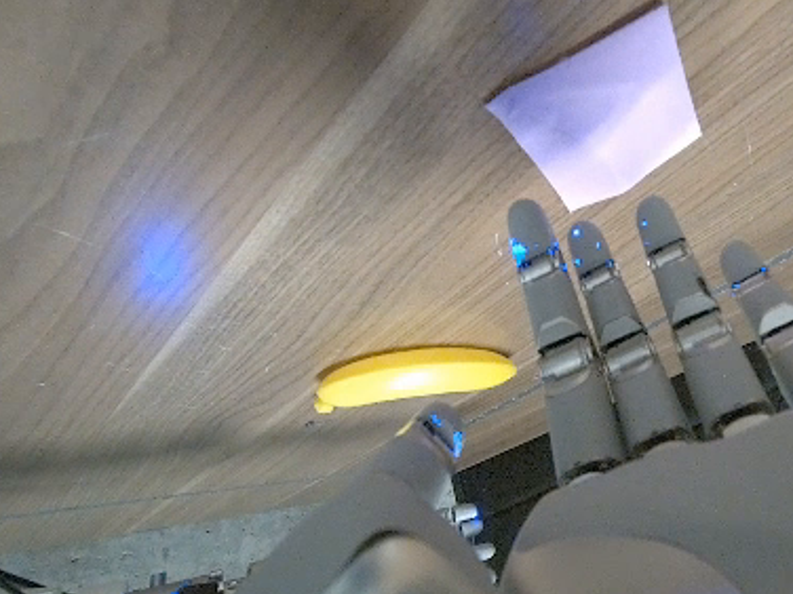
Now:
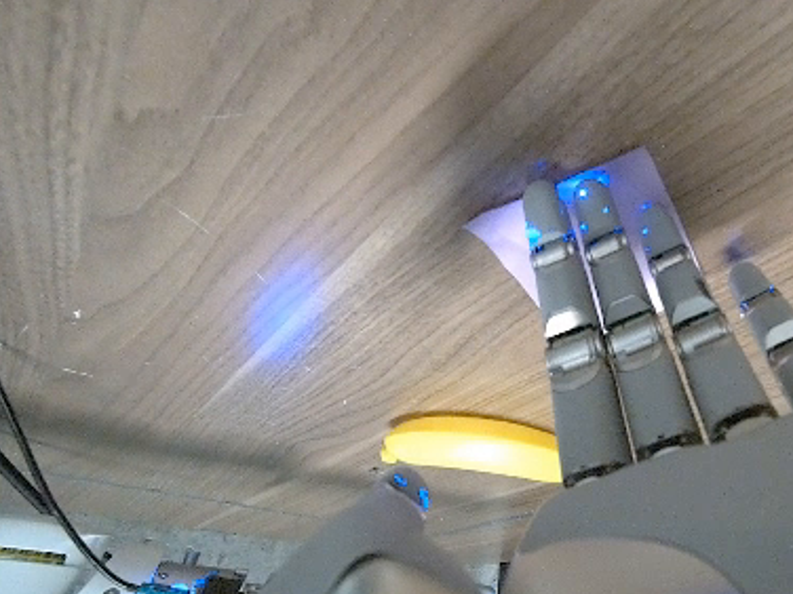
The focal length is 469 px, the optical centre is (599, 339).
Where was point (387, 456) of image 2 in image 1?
[322, 407]
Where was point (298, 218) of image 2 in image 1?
[188, 213]
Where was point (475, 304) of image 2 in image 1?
[379, 253]
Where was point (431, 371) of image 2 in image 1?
[349, 321]
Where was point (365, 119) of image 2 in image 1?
[241, 116]
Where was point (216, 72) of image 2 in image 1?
[77, 100]
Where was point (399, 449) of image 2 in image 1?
[335, 397]
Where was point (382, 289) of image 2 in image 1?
[286, 259]
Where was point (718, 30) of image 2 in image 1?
[538, 3]
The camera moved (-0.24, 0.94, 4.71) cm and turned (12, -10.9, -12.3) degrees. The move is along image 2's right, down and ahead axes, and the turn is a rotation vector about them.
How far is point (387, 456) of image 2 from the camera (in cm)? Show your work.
In image 1: (322, 407)
Lens distortion: small, but non-square pixels can throw off triangulation
Depth ≈ 38.2 cm
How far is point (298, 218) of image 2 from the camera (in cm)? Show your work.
In image 1: (188, 213)
Lens distortion: small, but non-square pixels can throw off triangulation
Depth ≈ 18.6 cm
